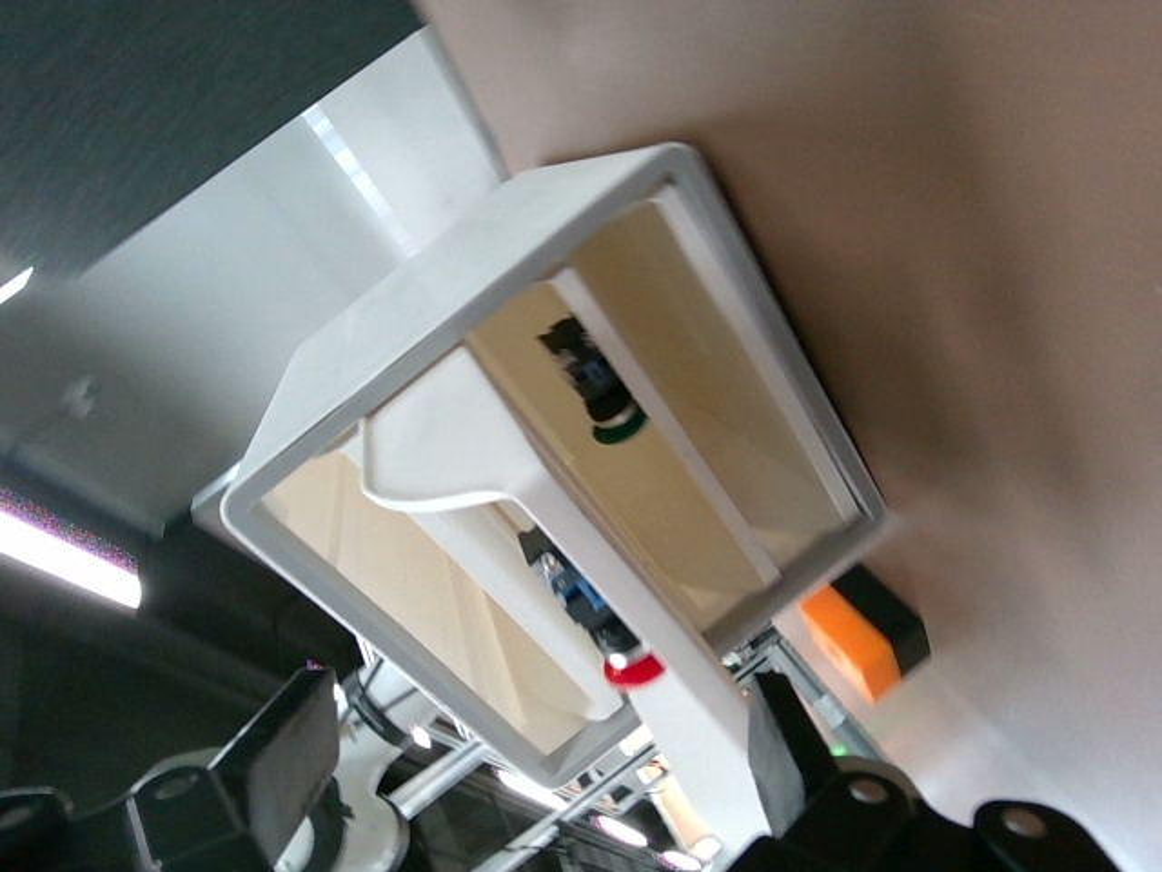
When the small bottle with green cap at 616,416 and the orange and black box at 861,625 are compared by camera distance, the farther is the orange and black box.
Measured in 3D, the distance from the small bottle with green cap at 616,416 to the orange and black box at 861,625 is 298 millimetres.
